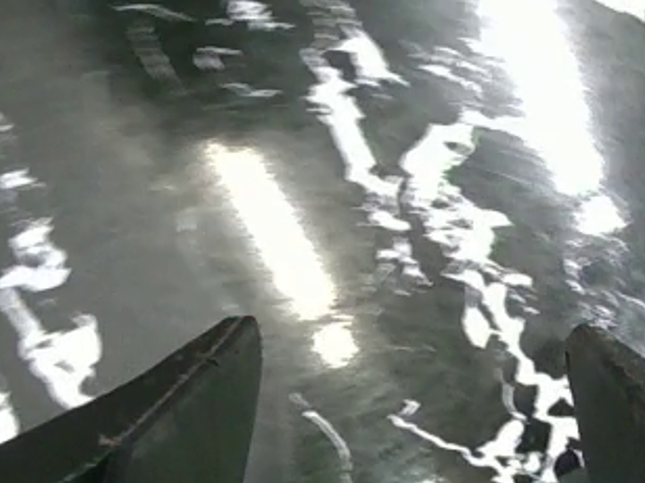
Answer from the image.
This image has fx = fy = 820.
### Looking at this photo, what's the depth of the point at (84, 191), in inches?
Approximately 10.5 in.

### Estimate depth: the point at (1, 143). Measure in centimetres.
Approximately 25.8 cm.

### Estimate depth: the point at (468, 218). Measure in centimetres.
Approximately 27.9 cm.

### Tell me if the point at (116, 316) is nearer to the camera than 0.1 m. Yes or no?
No.

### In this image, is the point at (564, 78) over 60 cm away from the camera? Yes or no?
No.

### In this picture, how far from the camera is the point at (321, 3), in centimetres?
Approximately 24.9 cm.

